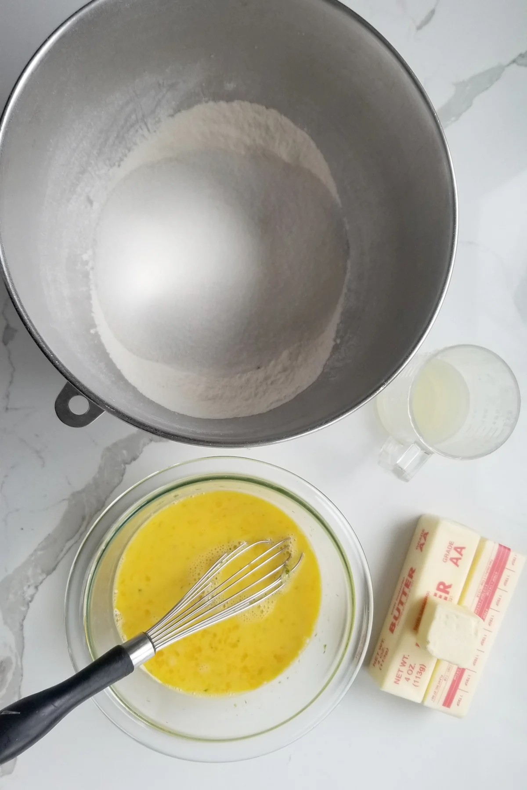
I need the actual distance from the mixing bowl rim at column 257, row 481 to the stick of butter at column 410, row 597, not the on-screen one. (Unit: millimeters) 119 mm
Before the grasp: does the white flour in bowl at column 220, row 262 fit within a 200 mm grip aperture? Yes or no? Yes
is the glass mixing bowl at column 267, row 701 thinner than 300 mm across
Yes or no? Yes
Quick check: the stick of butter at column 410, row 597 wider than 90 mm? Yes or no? No
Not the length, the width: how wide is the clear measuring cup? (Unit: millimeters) 74 mm
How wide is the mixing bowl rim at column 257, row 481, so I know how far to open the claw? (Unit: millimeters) 185 mm
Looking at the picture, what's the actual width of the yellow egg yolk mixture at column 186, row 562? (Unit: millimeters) 126 mm
